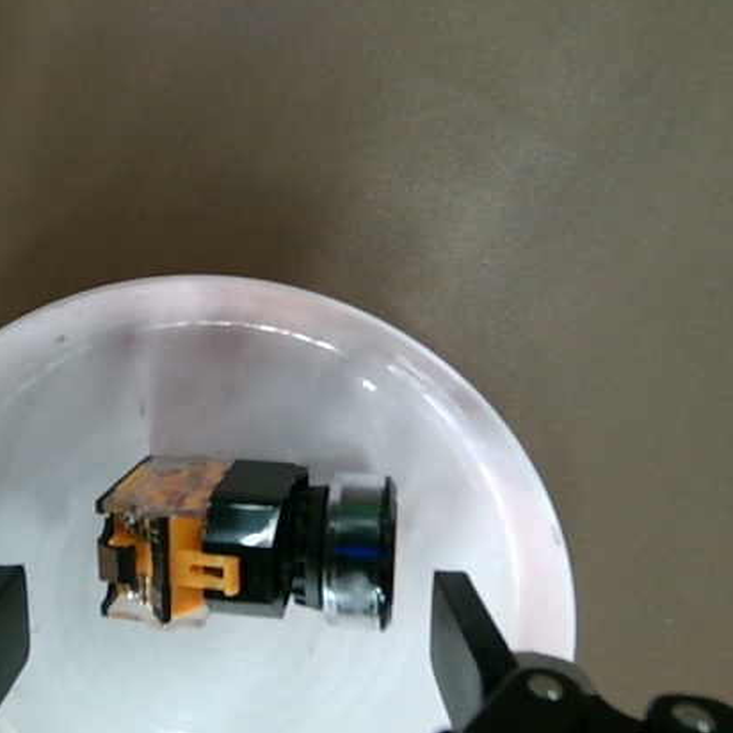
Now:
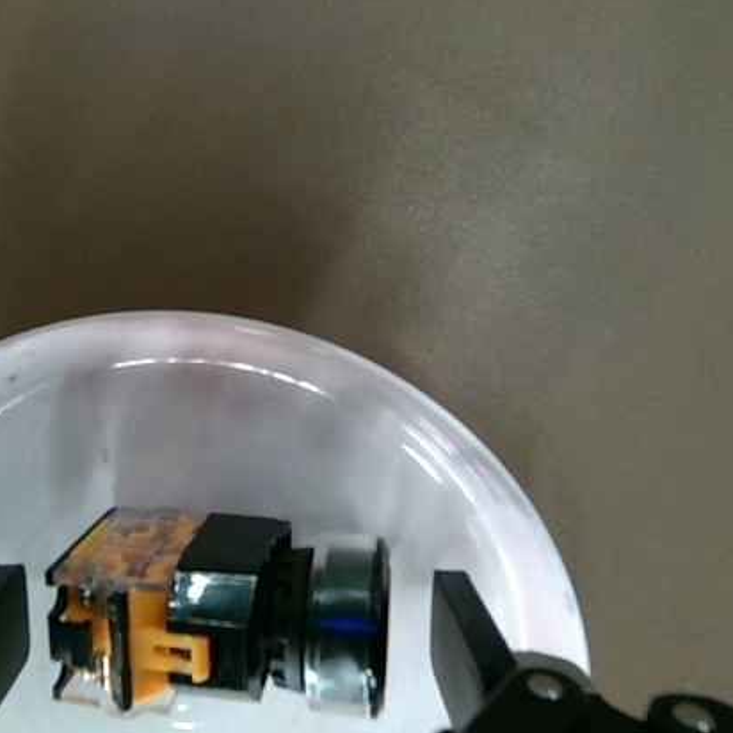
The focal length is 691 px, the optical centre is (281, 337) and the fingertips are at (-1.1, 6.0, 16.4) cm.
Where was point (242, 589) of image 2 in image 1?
[267, 518]
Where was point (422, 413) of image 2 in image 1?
[426, 367]
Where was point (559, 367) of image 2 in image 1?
[548, 330]
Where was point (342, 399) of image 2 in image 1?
[355, 357]
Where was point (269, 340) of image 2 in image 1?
[290, 303]
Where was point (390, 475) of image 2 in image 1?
[398, 423]
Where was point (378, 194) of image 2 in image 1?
[386, 175]
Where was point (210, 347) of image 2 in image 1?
[237, 310]
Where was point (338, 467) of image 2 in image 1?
[352, 415]
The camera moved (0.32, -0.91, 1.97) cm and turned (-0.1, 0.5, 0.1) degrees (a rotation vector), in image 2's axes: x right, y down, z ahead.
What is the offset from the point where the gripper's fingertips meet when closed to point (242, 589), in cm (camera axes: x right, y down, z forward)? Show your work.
In image 1: (267, 518)
Lens distortion: small
Without the rotation = (267, 518) rotated by (0.1, -0.5, -0.1) degrees = (261, 517)
Shift in y = 517 - 589 = -72 px
Pixels from centre = 517 - 337 = 180 px
Depth = (focal length * move down - pixels from centre * move ahead) / shift = (691 * (-0.91) - 180 * 1.97) / (-72) = (-628.81 - 354.6) / (-72) = -983.41 / (-72) = 13.7 cm
Right of the camera = (x - centre x) * depth / focal length = (242 - 281) * 13.7 / 691 = -0.8 cm
Down from the camera = (y - centre y) * depth / focal length = (589 - 337) * 13.7 / 691 = 5.0 cm
From the fingertips = (right, down, depth) - fingertips = (-0.8, 5.0, 13.7) - (-1.1, 6.0, 16.4) = (0.3, -1.0, -2.7) cm
If I closed now, would that point be between the fingertips? maybe
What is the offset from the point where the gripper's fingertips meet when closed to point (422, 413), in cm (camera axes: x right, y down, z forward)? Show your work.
In image 1: (426, 367)
Lens distortion: small
Without the rotation = (426, 367) rotated by (0.1, -0.5, -0.1) degrees = (420, 365)
Shift in y = 365 - 413 = -48 px
Pixels from centre = 365 - 337 = 28 px
Depth = (focal length * move down - pixels from centre * move ahead) / shift = (691 * (-0.91) - 28 * 1.97) / (-48) = (-628.81 - 55.16) / (-48) = -683.97 / (-48) = 14.2 cm
Right of the camera = (x - centre x) * depth / focal length = (422 - 281) * 14.2 / 691 = 2.9 cm
Down from the camera = (y - centre y) * depth / focal length = (413 - 337) * 14.2 / 691 = 1.6 cm
From the fingertips = (right, down, depth) - fingertips = (2.9, 1.6, 14.2) - (-1.1, 6.0, 16.4) = (4.0, -4.4, -2.2) cm
If I closed now, would that point be between the fingertips? no
